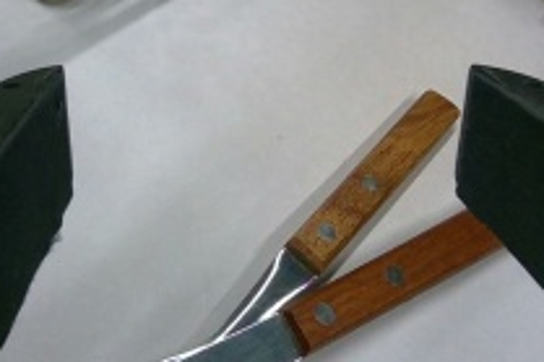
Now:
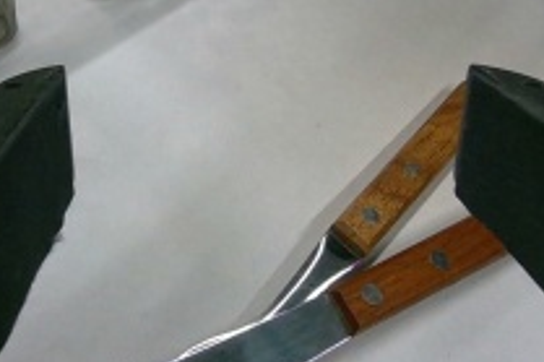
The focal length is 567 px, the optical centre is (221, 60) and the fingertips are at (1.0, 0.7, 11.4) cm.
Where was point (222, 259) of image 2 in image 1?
[176, 279]
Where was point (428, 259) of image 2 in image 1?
[383, 275]
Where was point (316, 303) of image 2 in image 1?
[268, 323]
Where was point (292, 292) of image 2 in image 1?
[244, 313]
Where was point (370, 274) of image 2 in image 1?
[324, 293]
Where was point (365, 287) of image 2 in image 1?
[318, 307]
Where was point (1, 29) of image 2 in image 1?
out of view
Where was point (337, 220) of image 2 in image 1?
[293, 236]
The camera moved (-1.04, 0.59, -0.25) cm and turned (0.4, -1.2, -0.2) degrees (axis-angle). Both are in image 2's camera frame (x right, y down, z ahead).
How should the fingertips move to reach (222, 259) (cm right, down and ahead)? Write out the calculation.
Match in image 1: (176, 279)
Lens distortion: small
Without the rotation = (176, 279) rotated by (-0.4, 1.2, 0.2) degrees = (187, 283)
Parallax in x = 187 − 222 = -35 px
Pixels from centre = 187 − 221 = -34 px
Depth = (focal length × move right − pixels from centre × move ahead) / parallax = (567 × (-1.04) − (-34) × (-0.25)) / (-35) = (-589.68 − 8.5) / (-35) = -598.18 / (-35) = 17.1 cm
Right of the camera = (x − centre x) × depth / focal length = (222 − 221) × 17.1 / 567 = 0.0 cm
Down from the camera = (y − centre y) × depth / focal length = (259 − 60) × 17.1 / 567 = 6.0 cm
Offset = (right, down, depth) − fingertips = (0.0, 6.0, 17.1) − (1.0, 0.7, 11.4) = (-1.0, 5.3, 5.7) cm
Is that point where the fingertips would close? no
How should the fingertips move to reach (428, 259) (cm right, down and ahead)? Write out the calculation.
Match in image 1: (383, 275)
Lens distortion: small
Without the rotation = (383, 275) rotated by (-0.4, 1.2, 0.2) degrees = (396, 281)
Parallax in x = 396 − 428 = -32 px
Pixels from centre = 396 − 221 = 175 px
Depth = (focal length × move right − pixels from centre × move ahead) / parallax = (567 × (-1.04) − 175 × (-0.25)) / (-32) = (-589.68 − (-43.75)) / (-32) = -545.93 / (-32) = 17.1 cm
Right of the camera = (x − centre x) × depth / focal length = (428 − 221) × 17.1 / 567 = 6.2 cm
Down from the camera = (y − centre y) × depth / focal length = (259 − 60) × 17.1 / 567 = 6.0 cm
Offset = (right, down, depth) − fingertips = (6.2, 6.0, 17.1) − (1.0, 0.7, 11.4) = (5.2, 5.3, 5.7) cm
Is that point where the fingertips would close? no
